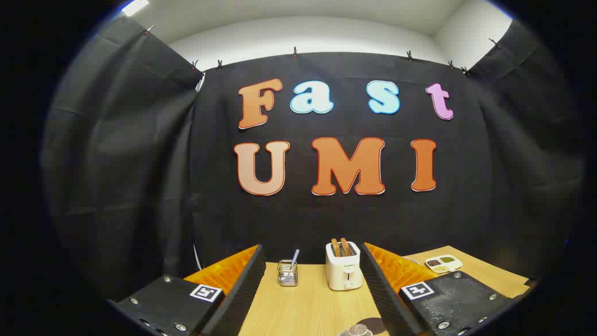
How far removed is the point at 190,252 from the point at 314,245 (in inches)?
25.32

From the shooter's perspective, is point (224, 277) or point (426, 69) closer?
point (224, 277)

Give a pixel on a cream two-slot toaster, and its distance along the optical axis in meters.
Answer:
[344,267], 0.456 meters

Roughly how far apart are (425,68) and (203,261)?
183.9 cm

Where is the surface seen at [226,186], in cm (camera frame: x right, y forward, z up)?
(-34.0, 83.7, -9.9)

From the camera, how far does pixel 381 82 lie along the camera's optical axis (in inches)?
32.00

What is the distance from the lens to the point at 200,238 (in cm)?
82.1

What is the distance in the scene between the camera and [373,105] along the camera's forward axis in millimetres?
803

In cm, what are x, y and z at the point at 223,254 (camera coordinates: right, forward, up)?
(-38.6, 79.9, -49.7)

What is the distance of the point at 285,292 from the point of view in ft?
1.565

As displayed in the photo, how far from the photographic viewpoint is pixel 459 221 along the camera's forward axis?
69.3cm

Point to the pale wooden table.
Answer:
(296, 321)

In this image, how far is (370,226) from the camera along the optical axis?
0.749m

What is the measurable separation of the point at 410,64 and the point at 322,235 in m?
1.201

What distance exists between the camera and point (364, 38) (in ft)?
3.035

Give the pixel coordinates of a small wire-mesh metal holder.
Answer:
(287, 273)

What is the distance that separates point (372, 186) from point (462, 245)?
2.457 ft

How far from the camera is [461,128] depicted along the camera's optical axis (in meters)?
0.744

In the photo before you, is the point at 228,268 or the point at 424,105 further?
the point at 424,105

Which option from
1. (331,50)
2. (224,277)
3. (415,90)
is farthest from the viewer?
(331,50)
